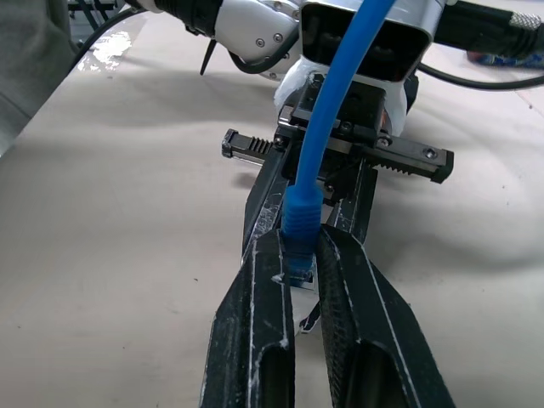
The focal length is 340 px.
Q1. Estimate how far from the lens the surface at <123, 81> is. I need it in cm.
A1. about 25.6 centimeters

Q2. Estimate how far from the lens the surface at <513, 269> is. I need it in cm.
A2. about 15.0 centimeters

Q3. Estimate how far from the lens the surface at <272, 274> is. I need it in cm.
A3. about 7.0 centimeters

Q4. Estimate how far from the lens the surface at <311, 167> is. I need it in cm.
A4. about 7.8 centimeters

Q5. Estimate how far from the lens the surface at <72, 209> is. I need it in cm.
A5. about 16.4 centimeters

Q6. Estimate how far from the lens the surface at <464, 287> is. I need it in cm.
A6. about 14.2 centimeters

